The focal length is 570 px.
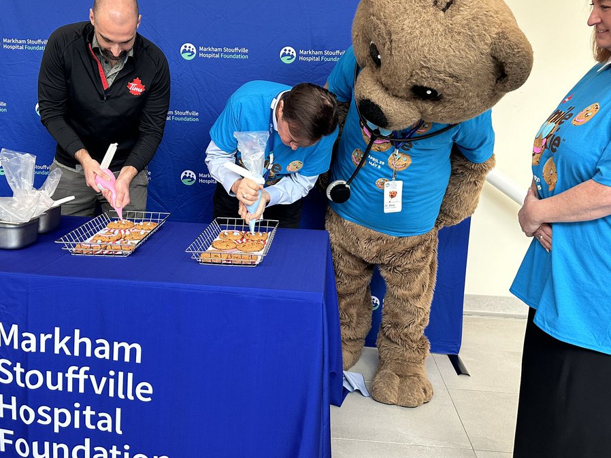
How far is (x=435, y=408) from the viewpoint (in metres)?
2.61

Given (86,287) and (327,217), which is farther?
(327,217)

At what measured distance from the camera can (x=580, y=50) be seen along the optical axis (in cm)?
328

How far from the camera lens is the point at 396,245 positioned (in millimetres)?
2480

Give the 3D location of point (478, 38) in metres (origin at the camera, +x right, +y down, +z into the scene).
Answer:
(0.52, -0.58, 1.74)

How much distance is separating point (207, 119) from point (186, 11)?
55cm

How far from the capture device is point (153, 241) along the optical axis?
1.99m

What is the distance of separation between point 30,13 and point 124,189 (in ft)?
4.74

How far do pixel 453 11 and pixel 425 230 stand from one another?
0.98 metres

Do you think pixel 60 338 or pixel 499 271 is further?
pixel 499 271

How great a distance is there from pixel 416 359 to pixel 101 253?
1.52 meters

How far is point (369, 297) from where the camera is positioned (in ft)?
9.17

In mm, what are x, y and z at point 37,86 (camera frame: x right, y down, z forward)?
(-1441, -765, 2983)

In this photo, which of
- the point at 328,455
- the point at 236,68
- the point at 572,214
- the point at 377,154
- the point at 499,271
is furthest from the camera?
the point at 499,271

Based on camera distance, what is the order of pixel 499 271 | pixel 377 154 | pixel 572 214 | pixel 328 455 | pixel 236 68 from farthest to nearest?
pixel 499 271 > pixel 236 68 > pixel 377 154 > pixel 328 455 > pixel 572 214

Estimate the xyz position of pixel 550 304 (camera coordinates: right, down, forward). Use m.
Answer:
(0.68, 0.21, 1.63)

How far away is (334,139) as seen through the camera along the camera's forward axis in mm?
2287

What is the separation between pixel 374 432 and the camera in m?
2.38

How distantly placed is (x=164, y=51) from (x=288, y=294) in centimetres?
185

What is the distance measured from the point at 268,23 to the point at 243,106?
0.91m

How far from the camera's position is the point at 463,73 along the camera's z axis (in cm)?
179

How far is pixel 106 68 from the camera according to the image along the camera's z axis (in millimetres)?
2345
